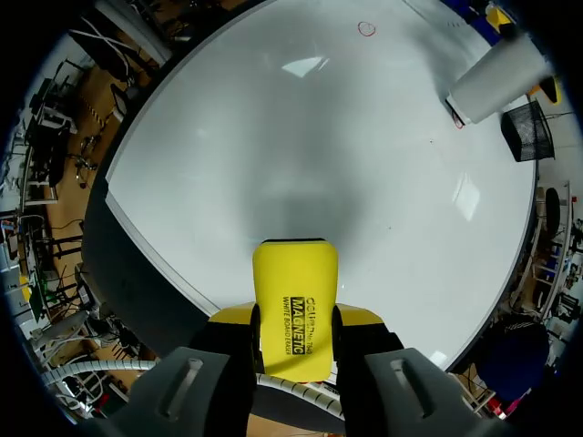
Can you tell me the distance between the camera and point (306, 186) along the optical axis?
155mm

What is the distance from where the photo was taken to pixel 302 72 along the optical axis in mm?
146

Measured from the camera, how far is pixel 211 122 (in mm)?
151

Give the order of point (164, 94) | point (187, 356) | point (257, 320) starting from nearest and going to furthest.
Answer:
1. point (187, 356)
2. point (257, 320)
3. point (164, 94)

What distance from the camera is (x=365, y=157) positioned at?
15.2 cm

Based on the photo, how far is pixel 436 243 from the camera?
0.516ft

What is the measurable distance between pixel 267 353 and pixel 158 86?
0.987ft

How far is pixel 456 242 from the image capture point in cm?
15.7

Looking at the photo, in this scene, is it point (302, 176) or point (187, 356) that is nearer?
point (187, 356)

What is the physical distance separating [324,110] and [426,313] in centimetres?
23.9

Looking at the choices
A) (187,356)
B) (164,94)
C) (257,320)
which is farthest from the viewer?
(164,94)

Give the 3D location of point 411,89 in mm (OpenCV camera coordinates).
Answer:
(126, -146, 144)

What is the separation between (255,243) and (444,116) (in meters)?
0.249

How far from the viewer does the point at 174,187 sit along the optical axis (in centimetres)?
15.7

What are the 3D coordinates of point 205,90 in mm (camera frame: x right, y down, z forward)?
(-94, -138, 148)

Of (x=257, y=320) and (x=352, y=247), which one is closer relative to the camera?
(x=257, y=320)

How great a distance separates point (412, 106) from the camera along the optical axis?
0.479 ft

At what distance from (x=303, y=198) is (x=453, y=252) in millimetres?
175

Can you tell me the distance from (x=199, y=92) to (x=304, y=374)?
26.4 cm

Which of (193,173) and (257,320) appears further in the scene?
(193,173)

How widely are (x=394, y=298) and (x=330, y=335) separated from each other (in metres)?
0.103

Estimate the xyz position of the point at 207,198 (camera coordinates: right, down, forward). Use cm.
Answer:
(-7.9, -2.1, 15.7)

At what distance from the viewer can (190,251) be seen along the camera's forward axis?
0.161 meters
